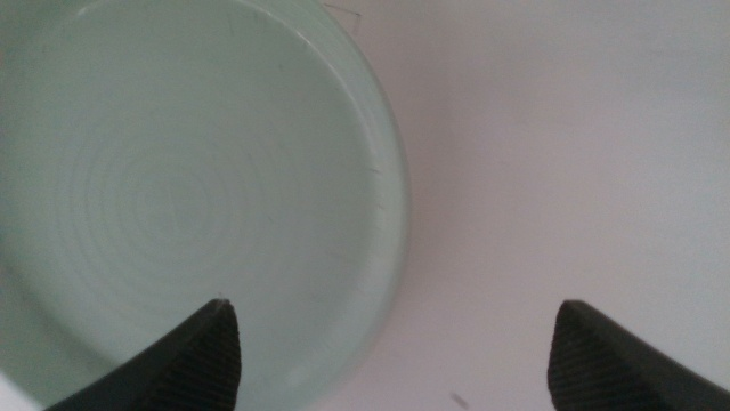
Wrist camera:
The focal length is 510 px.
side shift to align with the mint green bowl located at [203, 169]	left: 2.7 inches
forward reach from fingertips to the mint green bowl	3.5 inches
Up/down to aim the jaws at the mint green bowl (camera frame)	up
